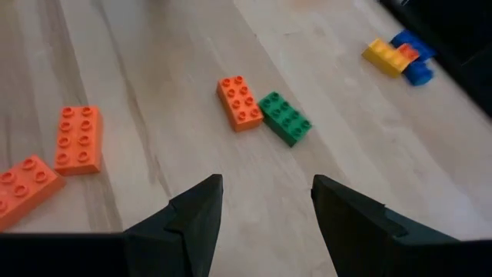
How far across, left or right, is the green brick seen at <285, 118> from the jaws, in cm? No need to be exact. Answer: Right by 3cm.
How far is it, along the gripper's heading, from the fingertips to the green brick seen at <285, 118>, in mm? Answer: 178mm.
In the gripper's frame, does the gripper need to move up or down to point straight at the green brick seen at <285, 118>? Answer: Down.
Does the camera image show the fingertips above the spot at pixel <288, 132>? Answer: No.
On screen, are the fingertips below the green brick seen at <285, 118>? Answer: Yes.
